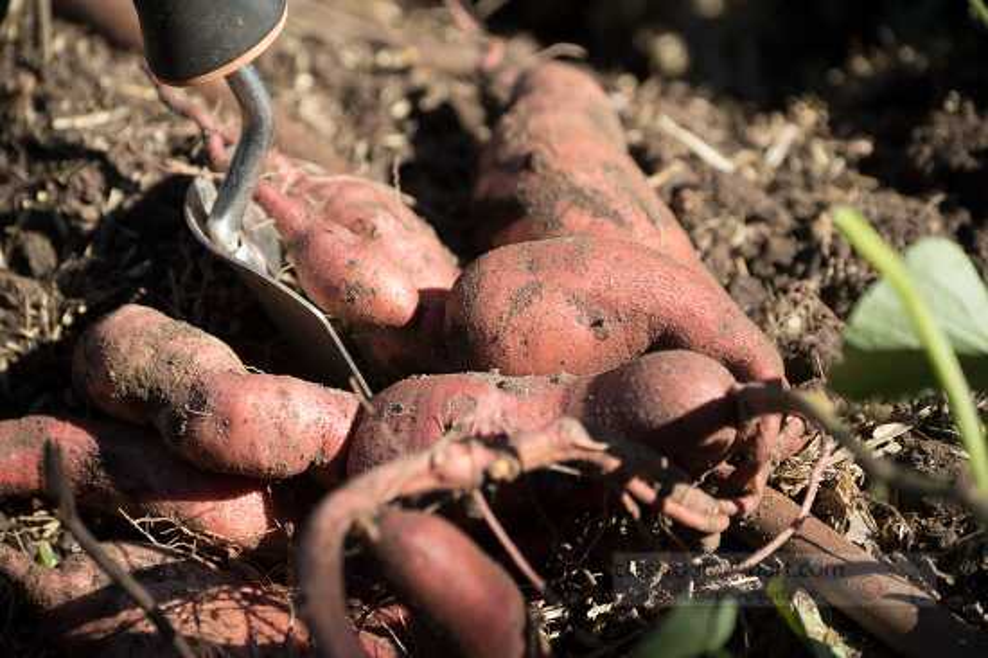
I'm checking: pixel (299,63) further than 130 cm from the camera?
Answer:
No.
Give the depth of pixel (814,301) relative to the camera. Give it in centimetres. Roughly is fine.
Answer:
66
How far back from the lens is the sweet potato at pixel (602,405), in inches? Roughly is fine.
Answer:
20
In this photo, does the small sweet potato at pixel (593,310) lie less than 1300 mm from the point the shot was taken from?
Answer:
Yes.
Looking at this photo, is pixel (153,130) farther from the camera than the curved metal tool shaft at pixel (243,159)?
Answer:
Yes.
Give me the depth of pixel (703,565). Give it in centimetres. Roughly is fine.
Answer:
54
